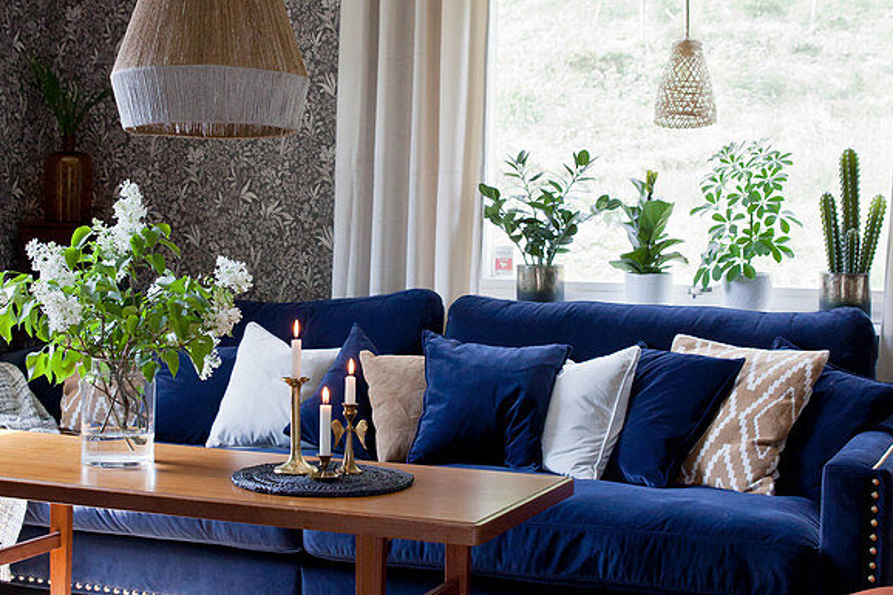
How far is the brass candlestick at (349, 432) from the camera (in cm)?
313.1
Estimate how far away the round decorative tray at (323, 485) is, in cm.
304.1
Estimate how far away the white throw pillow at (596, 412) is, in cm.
409.8
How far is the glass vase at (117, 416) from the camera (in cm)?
327.1
